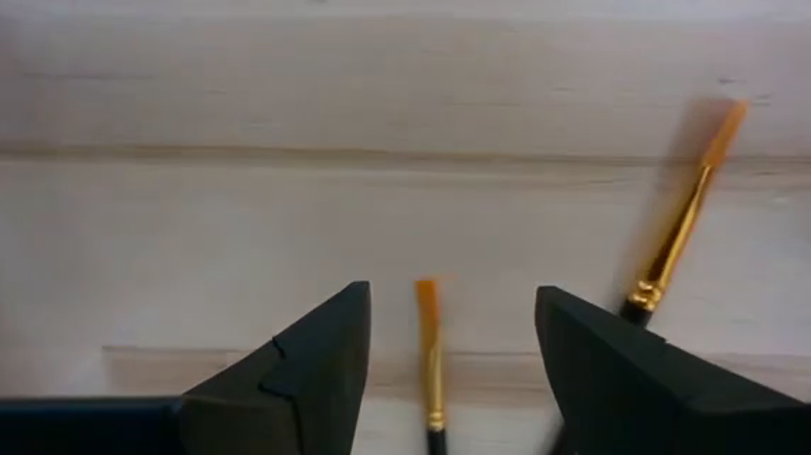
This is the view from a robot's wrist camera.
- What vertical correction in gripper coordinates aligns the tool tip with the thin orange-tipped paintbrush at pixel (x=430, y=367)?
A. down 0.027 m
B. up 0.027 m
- A.
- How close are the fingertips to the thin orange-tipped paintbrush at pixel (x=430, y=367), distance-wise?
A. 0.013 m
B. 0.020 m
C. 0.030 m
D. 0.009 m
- C.
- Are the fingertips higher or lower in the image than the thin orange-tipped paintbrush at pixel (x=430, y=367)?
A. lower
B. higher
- B.
